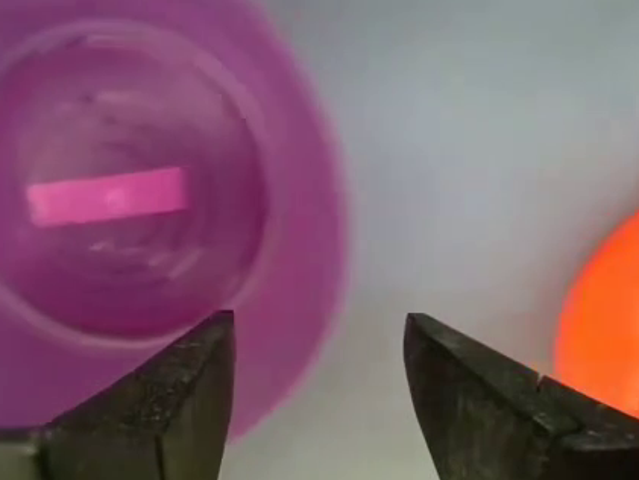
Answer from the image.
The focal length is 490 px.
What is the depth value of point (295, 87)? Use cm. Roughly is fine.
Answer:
It's about 14 cm away.
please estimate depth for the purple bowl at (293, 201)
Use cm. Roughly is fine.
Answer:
That's 14 cm.
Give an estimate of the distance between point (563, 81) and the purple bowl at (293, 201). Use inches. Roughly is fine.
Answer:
The distance is about 3 in.
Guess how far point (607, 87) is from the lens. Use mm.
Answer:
Approximately 150 mm.
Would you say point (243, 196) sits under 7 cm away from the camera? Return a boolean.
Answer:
false
